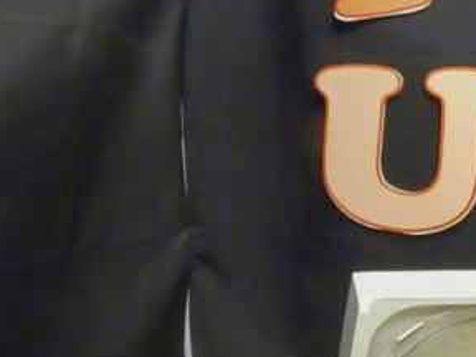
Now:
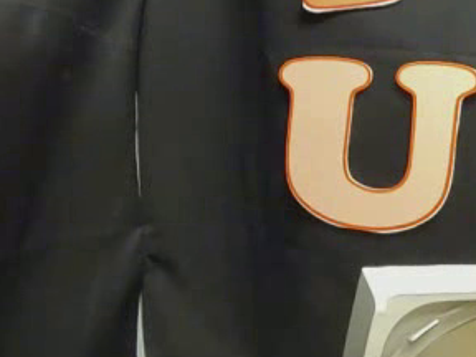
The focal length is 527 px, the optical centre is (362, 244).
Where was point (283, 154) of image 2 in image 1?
[320, 159]
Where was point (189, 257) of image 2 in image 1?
[233, 256]
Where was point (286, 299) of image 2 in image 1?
[326, 298]
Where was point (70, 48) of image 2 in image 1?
[113, 62]
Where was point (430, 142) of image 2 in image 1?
[459, 147]
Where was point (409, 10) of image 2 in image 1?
[436, 16]
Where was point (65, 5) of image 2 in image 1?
[106, 22]
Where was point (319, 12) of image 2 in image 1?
[350, 20]
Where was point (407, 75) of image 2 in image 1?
[435, 80]
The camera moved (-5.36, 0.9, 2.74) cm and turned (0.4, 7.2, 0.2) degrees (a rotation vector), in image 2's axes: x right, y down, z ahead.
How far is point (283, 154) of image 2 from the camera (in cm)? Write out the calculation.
Match in image 1: (320, 159)
Lens distortion: too large to triangulate
Depth ≈ 85.9 cm
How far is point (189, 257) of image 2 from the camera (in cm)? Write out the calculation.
Match in image 1: (233, 256)
Lens distortion: too large to triangulate
Depth ≈ 91.2 cm
